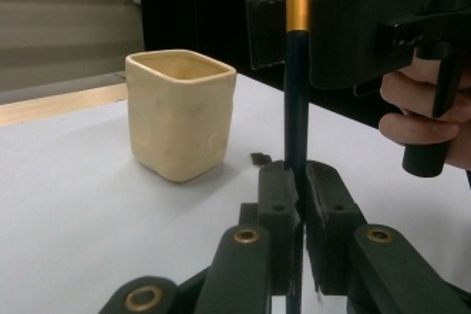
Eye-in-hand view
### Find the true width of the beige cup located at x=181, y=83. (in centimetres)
10

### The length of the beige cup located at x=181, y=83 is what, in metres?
0.14

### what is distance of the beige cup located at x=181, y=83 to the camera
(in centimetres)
25

